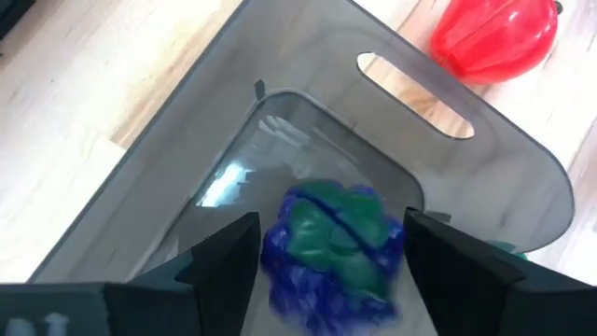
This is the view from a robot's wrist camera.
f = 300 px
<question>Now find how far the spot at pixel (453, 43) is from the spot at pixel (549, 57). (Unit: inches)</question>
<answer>That's roughly 3.9 in.</answer>
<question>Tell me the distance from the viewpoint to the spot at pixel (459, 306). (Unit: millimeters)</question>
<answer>The camera is 73 mm from the spot at pixel (459, 306).</answer>
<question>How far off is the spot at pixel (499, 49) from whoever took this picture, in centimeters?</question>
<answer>The depth is 15.4 cm.</answer>
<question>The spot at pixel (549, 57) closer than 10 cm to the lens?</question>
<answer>no</answer>
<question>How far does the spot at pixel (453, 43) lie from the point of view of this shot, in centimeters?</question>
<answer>The camera is 16.2 cm from the spot at pixel (453, 43).</answer>
